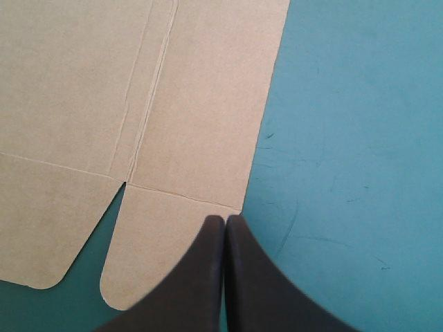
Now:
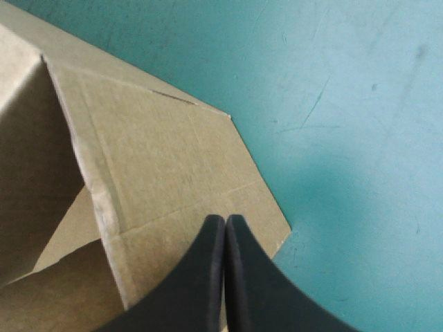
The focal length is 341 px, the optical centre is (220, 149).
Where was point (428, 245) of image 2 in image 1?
[325, 77]
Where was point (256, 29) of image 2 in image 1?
out of view
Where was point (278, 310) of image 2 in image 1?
on the gripper
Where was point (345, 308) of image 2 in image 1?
[270, 139]
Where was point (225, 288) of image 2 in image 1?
on the gripper
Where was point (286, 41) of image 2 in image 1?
out of view
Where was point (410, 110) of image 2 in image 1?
out of view
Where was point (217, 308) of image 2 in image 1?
on the gripper
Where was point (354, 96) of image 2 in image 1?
out of view
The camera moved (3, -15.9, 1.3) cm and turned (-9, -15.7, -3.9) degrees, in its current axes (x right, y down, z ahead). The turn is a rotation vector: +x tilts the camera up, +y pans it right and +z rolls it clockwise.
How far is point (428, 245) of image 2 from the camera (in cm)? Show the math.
In image 1: (325, 77)
Lens distortion: small
Corrected for the turn = (325, 77) rotated by (9, 15.7, 3.9) degrees = (457, 16)
Parallax in y = 16 - 245 = -229 px
Pixels from centre = 16 - 149 = -133 px
Depth = (focal length * move down - pixels from centre * move ahead) / parallax = (341 * (-15.9) - (-133) * 1.3) / (-229) = (-5421.9 - (-172.9)) / (-229) = -5249 / (-229) = 22.9 cm
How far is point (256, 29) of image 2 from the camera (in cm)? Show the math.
In image 1: out of view, so can't triangulate
Depth by eye ~ 26.6 cm
